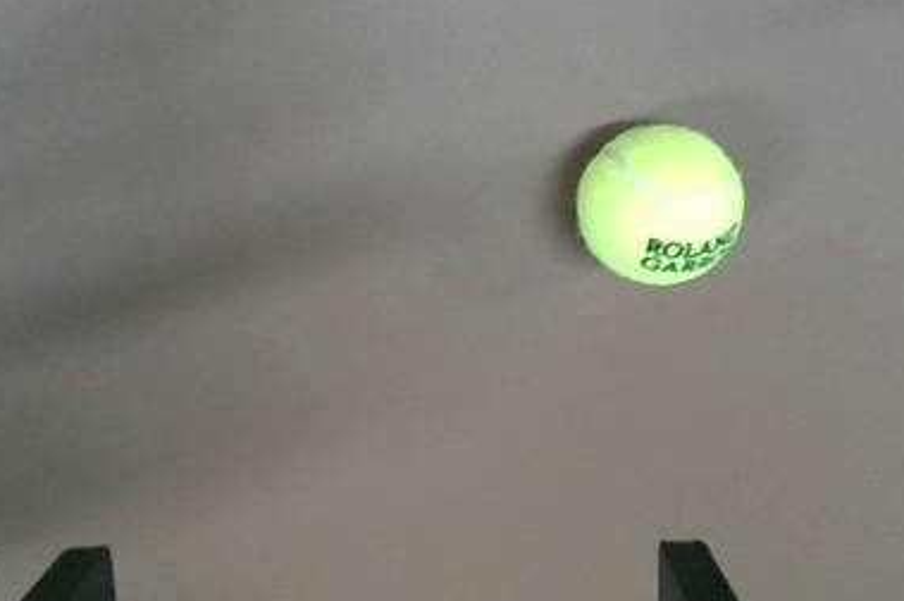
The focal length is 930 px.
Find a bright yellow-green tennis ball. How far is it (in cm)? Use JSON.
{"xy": [659, 203], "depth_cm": 35.8}
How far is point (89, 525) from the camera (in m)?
0.445
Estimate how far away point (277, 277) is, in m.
0.410
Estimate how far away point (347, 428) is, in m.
0.443
